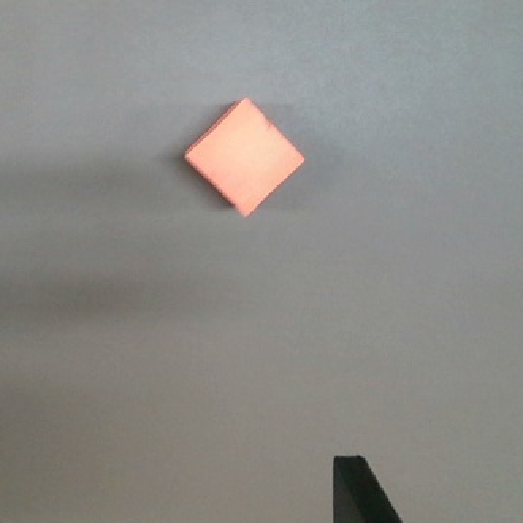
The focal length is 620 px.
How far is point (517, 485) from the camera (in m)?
0.562
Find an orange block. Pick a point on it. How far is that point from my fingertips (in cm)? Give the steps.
Where the fingertips would meet: at (153, 468), depth ≈ 16.4 cm
Orange block: at (246, 157), depth ≈ 45.0 cm
Ahead = object depth - fingertip depth = 45.0 - 16.4 = 28.6 cm
Right of the fingertips ≈ 4.9 cm
Down from the fingertips ≈ -12.4 cm
Total distance = sqrt(ahead^2 + right^2 + down^2) = sqrt(28.6^2 + 4.9^2 + (-12.4)^2) = 31.6 cm
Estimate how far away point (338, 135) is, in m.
0.500
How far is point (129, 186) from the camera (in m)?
0.509
